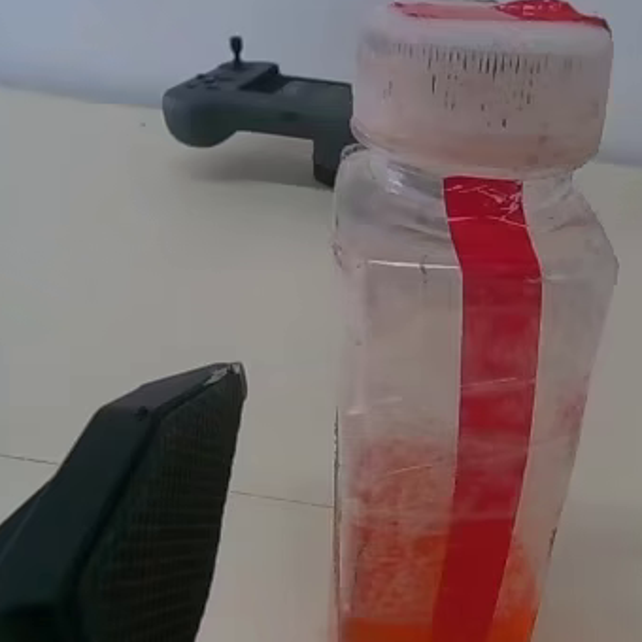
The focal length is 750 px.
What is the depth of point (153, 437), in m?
0.07
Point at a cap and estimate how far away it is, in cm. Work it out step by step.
Position in the image: (467, 87)
Endpoints: (354, 87), (608, 87)
Apparent span = 608 − 354 = 254 px
Real span ≈ 3.6 cm
Distance = focal length × real span / apparent span = 750 × 3.6 / 254 = 10.6 cm
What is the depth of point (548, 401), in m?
0.11
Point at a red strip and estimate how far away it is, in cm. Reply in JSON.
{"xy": [501, 269], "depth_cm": 10.1}
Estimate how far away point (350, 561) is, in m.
0.13
